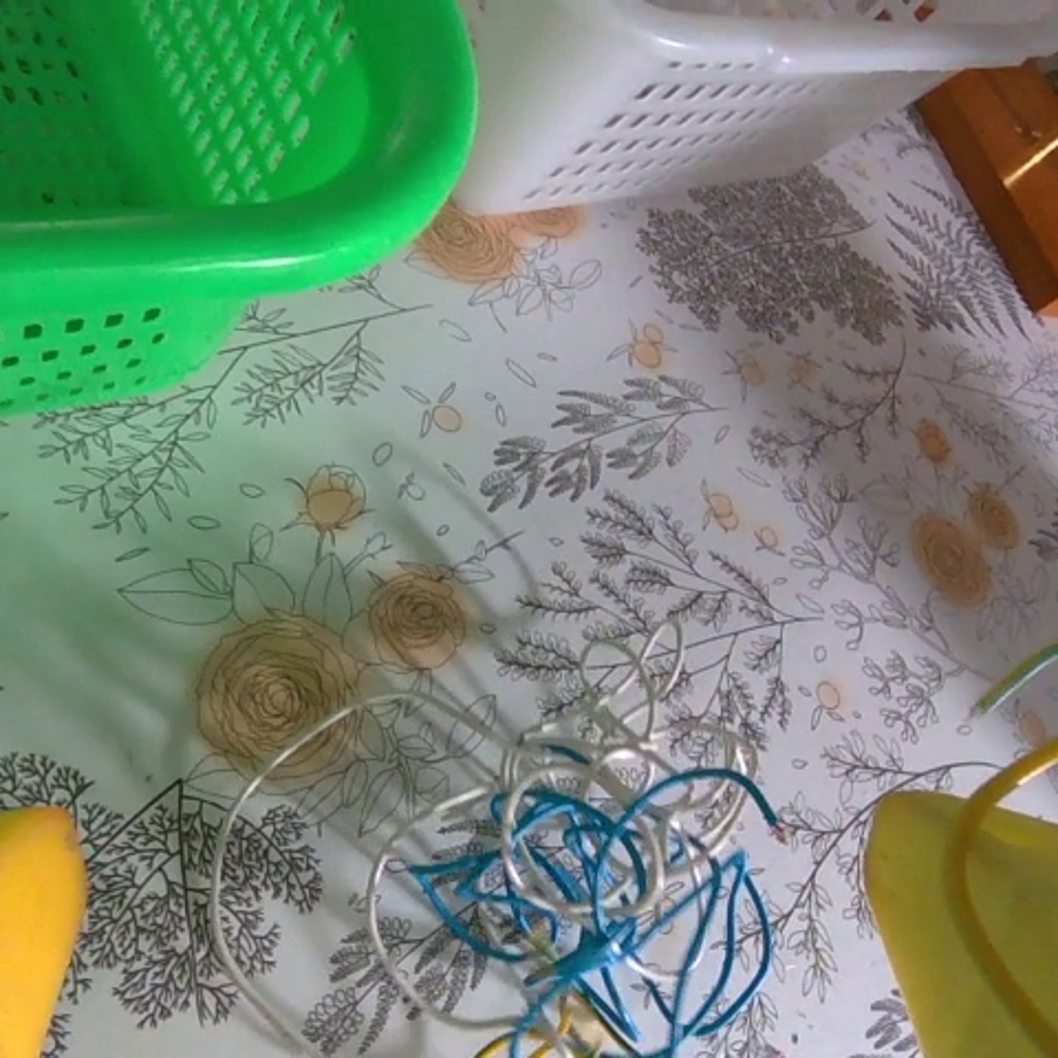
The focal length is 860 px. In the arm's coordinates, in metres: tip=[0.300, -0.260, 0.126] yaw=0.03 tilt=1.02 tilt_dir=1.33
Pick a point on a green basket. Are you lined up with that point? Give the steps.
Green basket: pixel (20, 265)
Going straight down, the gripper lands at: (269, 925)
Offset right in the picture ~ -0.061 m
Offset up in the picture ~ 0.071 m
Picture right, in the arm's axes = (cos(yaw), sin(yaw)) = (cos(0.03), sin(0.03)) = (1.000, 0.030)
Picture up, in the arm's axes = (-sin(yaw), cos(yaw)) = (-0.030, 1.000)
Move = offset right * picture right + offset up * picture up = -0.061 * (1.000, 0.030) + 0.071 * (-0.030, 1.000) = (-0.063, 0.069) m
Target = tip + move = (0.300, -0.260) + (-0.063, 0.069) = (0.237, -0.191) m
Distance to move = sqrt((-0.063)**2 + 0.069**2) = 0.093 m
Lined up (within 0.02 m)? 0.093 >= 0.02, so no
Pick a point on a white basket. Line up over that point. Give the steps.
White basket: pixel (609, 98)
Going straight down, the gripper lands at: (269, 925)
Offset right in the picture ~ 0.055 m
Offset up in the picture ~ 0.194 m
Picture right, in the arm's axes = (cos(yaw), sin(yaw)) = (cos(0.03), sin(0.03)) = (1.000, 0.030)
Picture up, in the arm's axes = (-sin(yaw), cos(yaw)) = (-0.030, 1.000)
Move = offset right * picture right + offset up * picture up = 0.055 * (1.000, 0.030) + 0.194 * (-0.030, 1.000) = (0.049, 0.196) m
Target = tip + move = (0.300, -0.260) + (0.049, 0.196) = (0.349, -0.064) m
Distance to move = sqrt(0.049**2 + 0.196**2) = 0.202 m
Lined up to begin with (within 0.02 m)? 0.202 >= 0.02, so no
